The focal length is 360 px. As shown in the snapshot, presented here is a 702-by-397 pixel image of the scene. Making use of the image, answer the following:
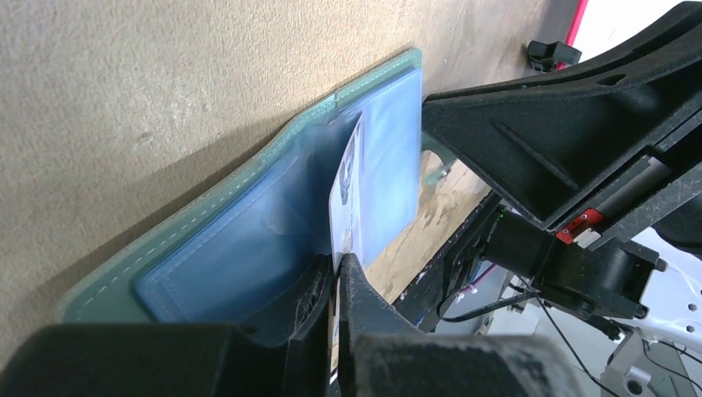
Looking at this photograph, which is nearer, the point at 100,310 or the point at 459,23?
the point at 100,310

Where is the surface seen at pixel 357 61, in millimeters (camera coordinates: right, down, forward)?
(0, -53, 135)

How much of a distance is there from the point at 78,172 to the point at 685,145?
196mm

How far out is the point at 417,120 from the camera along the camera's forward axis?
17.9cm

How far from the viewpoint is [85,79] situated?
0.232ft

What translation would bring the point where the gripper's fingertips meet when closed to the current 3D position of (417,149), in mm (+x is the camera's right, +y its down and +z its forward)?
(40, -53, 41)

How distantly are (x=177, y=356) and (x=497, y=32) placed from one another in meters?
0.266

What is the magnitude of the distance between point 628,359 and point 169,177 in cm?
90.6

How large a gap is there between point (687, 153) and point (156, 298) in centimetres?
19.0

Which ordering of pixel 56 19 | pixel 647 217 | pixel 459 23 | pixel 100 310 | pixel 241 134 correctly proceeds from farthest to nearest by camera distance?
pixel 459 23
pixel 647 217
pixel 241 134
pixel 100 310
pixel 56 19

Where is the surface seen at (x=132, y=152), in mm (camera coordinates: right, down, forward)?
(-53, -12, 83)

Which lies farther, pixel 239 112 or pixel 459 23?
pixel 459 23

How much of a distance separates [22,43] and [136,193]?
0.037 m

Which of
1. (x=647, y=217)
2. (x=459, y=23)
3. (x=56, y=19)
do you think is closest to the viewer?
(x=56, y=19)

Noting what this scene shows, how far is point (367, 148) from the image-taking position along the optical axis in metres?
0.153

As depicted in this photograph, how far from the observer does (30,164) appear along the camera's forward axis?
69 millimetres

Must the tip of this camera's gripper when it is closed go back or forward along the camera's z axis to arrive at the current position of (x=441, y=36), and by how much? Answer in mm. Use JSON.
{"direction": "forward", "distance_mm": 31}

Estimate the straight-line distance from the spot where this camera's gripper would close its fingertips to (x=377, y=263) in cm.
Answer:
7.9

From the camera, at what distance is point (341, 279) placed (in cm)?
11.3

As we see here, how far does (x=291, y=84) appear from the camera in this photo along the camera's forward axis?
114 mm

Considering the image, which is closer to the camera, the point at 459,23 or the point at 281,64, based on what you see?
the point at 281,64

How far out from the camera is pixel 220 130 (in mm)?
99

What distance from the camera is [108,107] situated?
76 mm

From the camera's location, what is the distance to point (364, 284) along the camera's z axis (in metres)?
0.106

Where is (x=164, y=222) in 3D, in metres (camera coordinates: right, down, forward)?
(-0.052, 0.006, 0.095)

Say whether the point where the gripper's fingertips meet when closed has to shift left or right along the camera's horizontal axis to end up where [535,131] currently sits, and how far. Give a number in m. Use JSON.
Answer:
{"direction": "right", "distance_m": 0.087}
